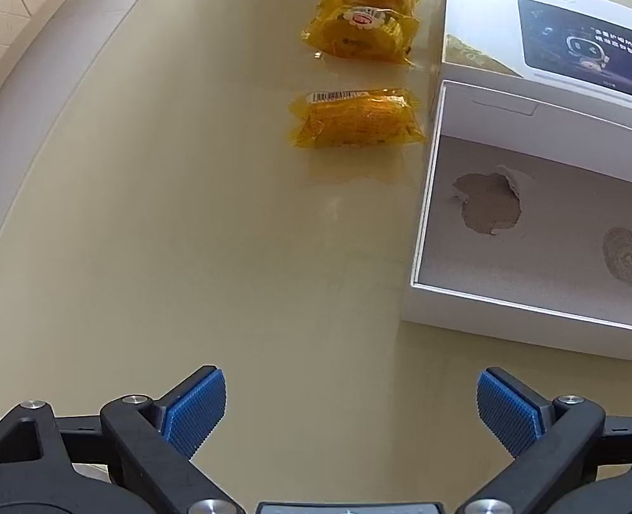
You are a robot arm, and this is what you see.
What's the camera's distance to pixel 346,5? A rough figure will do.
From the lens, pixel 346,5 is about 18in away.

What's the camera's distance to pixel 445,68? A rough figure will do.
From the lens, pixel 445,68 is about 14in away.

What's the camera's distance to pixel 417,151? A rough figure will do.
From the lens, pixel 417,151 is about 15in away.

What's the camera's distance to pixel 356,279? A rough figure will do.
From the lens, pixel 356,279 is about 14in away.

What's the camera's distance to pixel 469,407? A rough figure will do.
From the lens, pixel 469,407 is about 12in away.

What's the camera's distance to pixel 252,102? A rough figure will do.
From the lens, pixel 252,102 is about 17in away.

